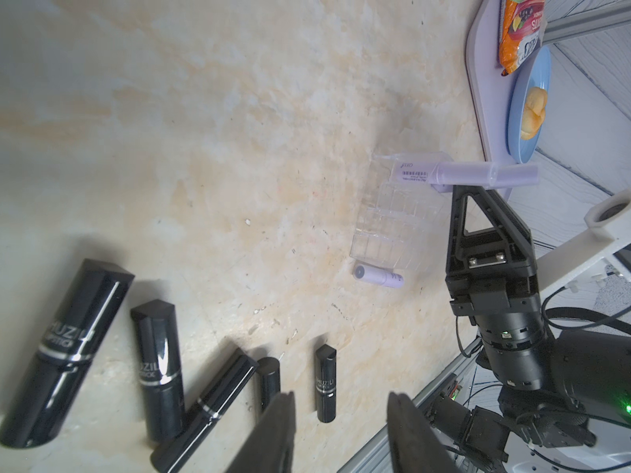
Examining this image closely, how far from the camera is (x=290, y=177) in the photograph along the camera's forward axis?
19.7 cm

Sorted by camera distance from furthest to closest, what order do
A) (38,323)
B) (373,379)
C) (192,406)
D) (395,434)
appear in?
(373,379), (192,406), (38,323), (395,434)

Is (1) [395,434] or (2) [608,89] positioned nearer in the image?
(1) [395,434]

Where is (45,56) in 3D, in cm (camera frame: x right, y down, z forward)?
(-10.3, -6.5, 11.4)

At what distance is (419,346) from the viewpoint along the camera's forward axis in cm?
42.2

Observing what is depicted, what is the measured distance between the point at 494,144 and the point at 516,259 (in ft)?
1.162

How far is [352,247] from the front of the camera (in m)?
0.258

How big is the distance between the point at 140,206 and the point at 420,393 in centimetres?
52.5

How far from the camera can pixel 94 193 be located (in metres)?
0.129

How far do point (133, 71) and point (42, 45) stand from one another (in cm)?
2.8

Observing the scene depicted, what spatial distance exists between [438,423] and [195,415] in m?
0.486

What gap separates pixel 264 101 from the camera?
175mm

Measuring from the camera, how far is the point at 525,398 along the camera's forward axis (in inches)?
9.46

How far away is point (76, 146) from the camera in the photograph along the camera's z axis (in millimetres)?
123

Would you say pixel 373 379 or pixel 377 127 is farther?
pixel 373 379

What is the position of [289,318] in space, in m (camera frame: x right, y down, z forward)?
(-0.021, 0.065, 0.221)

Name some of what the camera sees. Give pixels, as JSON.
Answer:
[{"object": "clear organizer", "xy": [392, 221]}]

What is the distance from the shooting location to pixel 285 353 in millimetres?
226
